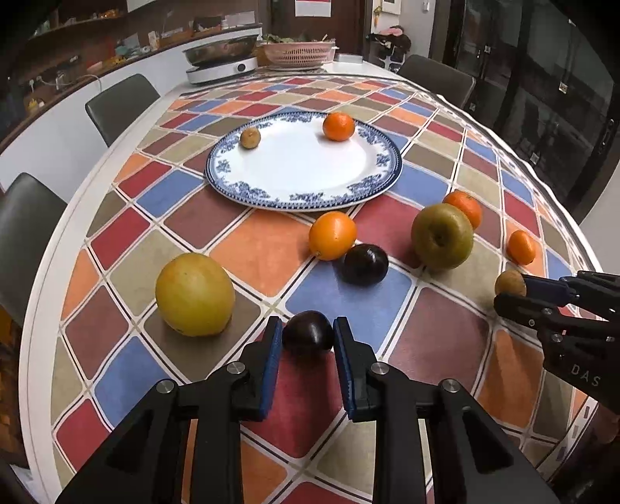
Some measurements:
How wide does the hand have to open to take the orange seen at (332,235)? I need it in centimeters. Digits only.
3.7
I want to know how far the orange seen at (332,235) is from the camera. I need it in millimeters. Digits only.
156
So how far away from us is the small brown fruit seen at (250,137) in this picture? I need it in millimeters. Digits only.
250
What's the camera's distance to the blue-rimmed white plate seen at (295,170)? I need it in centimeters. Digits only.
23.3
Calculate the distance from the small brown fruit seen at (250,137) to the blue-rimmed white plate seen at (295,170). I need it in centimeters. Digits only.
7.9
